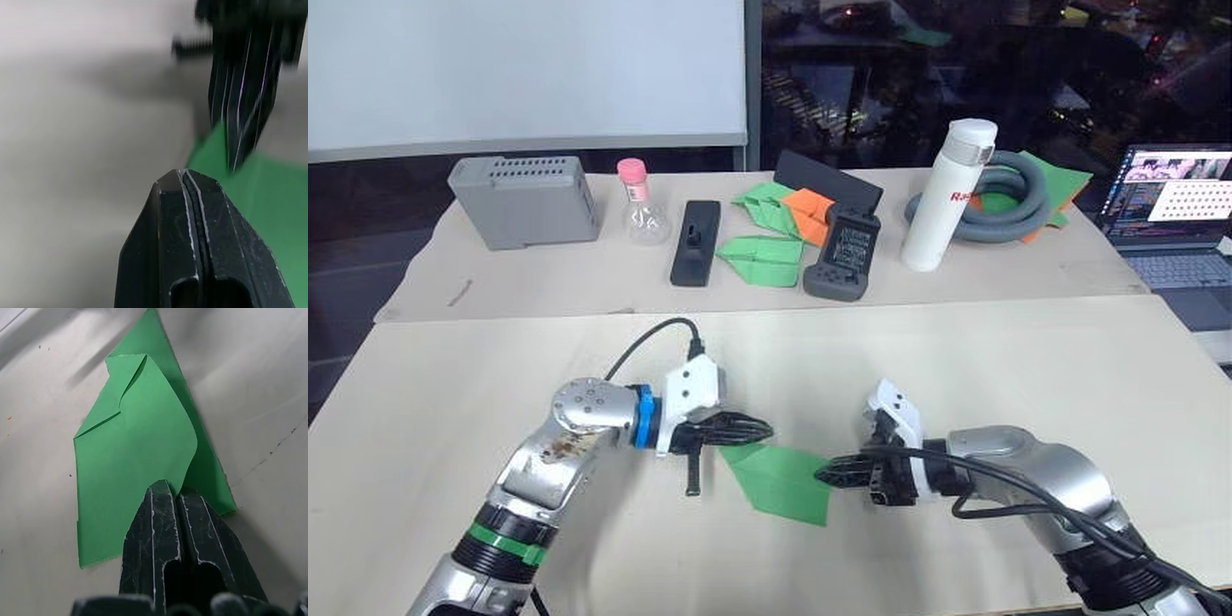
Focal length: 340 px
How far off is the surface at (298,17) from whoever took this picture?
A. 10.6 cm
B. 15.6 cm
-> B
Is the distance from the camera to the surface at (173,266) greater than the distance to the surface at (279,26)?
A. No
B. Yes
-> A
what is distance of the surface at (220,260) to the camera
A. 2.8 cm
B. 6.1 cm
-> B
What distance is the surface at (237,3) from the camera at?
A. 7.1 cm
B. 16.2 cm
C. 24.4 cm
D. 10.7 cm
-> B
